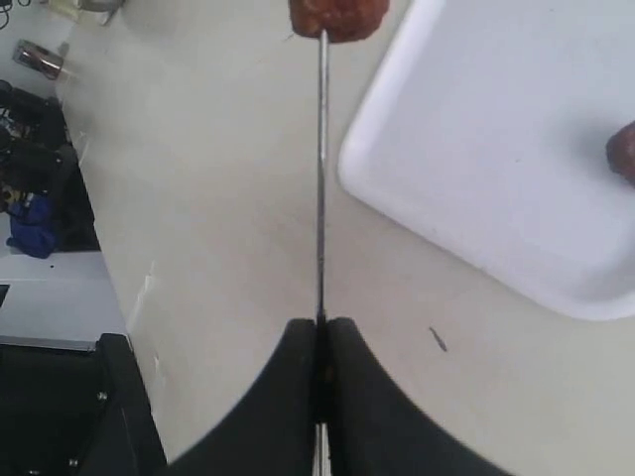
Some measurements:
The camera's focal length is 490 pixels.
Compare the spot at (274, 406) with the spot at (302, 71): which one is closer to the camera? the spot at (274, 406)
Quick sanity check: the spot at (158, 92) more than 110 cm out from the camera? no
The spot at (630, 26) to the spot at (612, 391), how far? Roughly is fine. 14 cm
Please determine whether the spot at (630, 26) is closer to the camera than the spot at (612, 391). no
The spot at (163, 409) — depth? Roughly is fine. 41 cm
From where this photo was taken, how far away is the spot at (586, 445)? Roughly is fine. 17 cm
